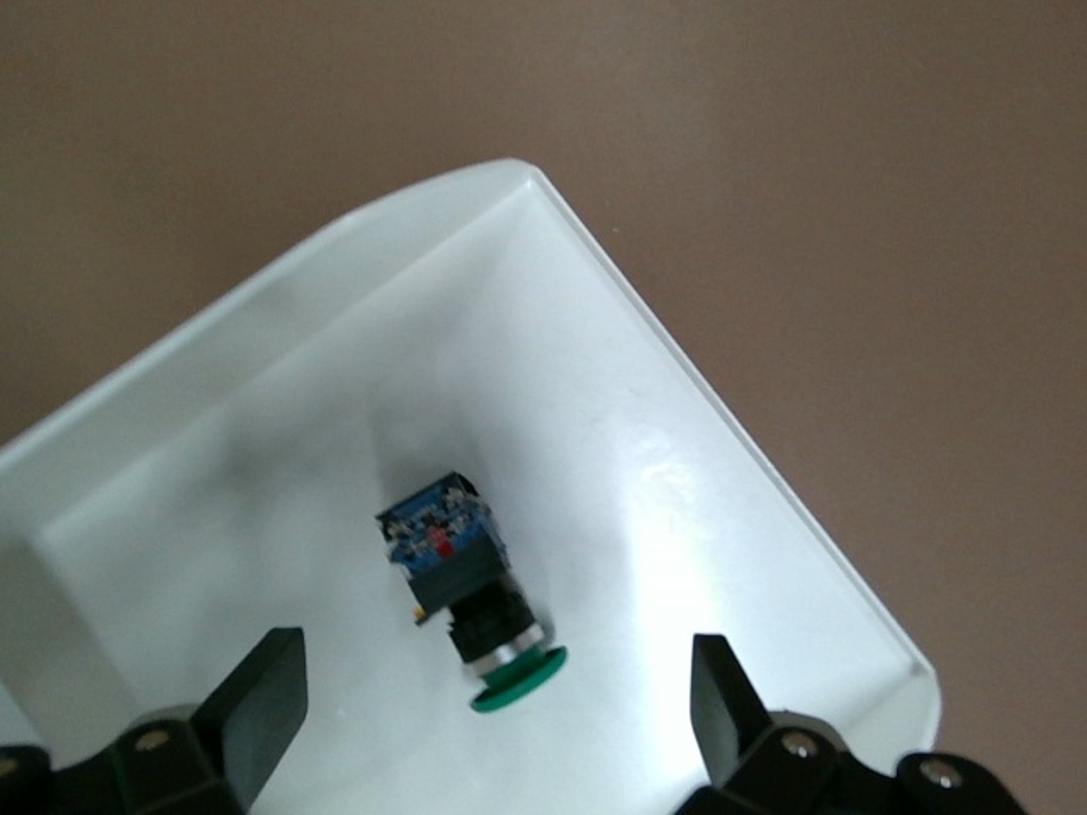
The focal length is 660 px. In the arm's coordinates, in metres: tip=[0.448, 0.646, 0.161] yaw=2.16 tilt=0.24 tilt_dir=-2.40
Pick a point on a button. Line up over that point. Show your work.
Button: at (462, 588)
Where the gripper would land: (522, 602)
Gap right in the image ≈ -0.020 m
Gap up in the image ≈ 0.006 m
Image right, in the arm's axes = (cos(yaw), sin(yaw)) = (cos(2.16), sin(2.16)) = (-0.556, 0.831)
Image up, in the arm's axes = (-sin(yaw), cos(yaw)) = (-0.831, -0.556)
Move = gap right · image right + gap up · image up = -0.020 · (-0.556, 0.831) + 0.006 · (-0.831, -0.556) = (0.006, -0.020) m
Goal = tip + move = (0.448, 0.646) + (0.006, -0.020) = (0.454, 0.626) m
Distance to move = √(0.006² + (-0.020)²) = 0.021 m
Already lined up (within 0.02 m)? 0.021 ≥ 0.02, so no
